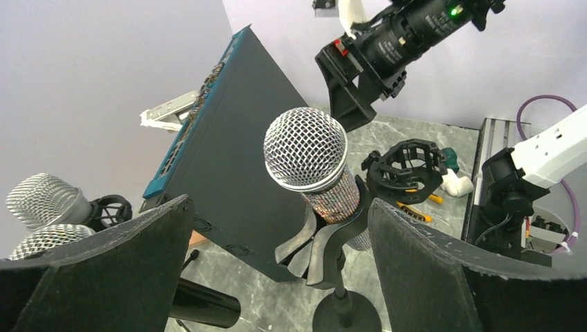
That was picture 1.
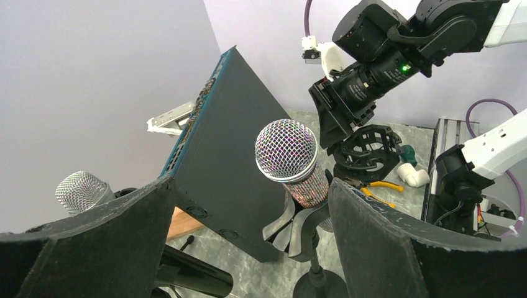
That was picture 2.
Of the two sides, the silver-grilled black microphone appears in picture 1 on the left.
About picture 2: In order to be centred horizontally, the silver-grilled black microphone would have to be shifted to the right.
